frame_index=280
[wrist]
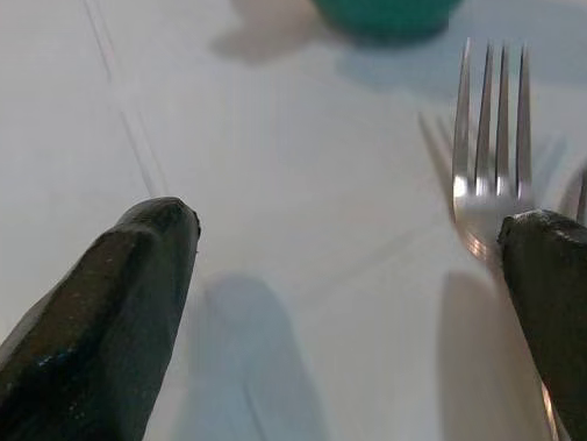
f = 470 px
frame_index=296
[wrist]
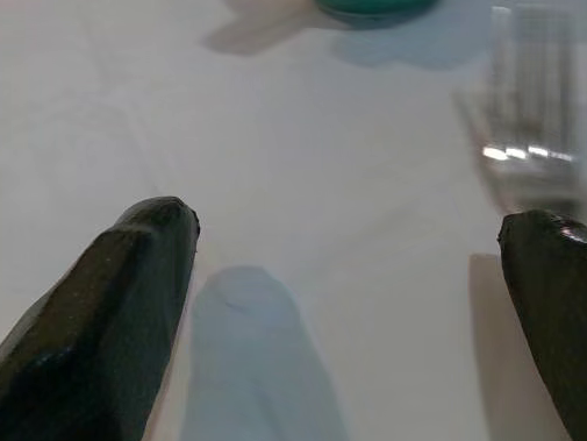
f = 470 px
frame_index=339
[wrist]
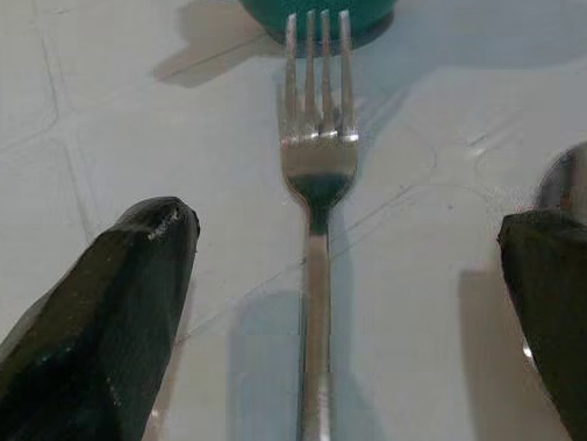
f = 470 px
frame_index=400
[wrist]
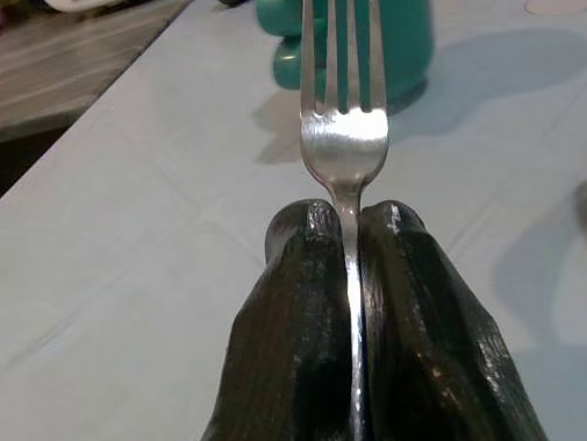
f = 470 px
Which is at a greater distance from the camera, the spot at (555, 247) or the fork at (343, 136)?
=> the spot at (555, 247)
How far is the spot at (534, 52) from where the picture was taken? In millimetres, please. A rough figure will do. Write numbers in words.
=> two hundred fifty-one millimetres
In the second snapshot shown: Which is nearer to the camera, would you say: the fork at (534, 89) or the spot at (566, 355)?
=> the spot at (566, 355)
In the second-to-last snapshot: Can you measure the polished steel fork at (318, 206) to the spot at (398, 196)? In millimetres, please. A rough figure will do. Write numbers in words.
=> twenty-four millimetres
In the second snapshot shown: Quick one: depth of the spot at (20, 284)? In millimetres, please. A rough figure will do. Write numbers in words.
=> one hundred seventeen millimetres
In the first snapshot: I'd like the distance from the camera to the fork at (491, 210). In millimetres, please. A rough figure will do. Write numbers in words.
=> one hundred thirty-two millimetres
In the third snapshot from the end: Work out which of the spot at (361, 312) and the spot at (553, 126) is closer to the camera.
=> the spot at (361, 312)
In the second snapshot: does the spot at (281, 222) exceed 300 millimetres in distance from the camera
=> no
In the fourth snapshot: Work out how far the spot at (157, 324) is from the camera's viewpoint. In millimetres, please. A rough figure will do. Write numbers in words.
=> one hundred seventy-two millimetres
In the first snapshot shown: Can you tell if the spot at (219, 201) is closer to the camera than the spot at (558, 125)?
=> yes
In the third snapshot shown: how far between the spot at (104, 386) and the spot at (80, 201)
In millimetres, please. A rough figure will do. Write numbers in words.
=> ninety-seven millimetres
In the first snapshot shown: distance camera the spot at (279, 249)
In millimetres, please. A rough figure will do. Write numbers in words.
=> one hundred twenty-four millimetres
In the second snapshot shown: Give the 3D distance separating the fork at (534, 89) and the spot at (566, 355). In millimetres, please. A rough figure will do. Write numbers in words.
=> one hundred four millimetres
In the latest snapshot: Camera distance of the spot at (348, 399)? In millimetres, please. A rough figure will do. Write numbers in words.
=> sixty-eight millimetres
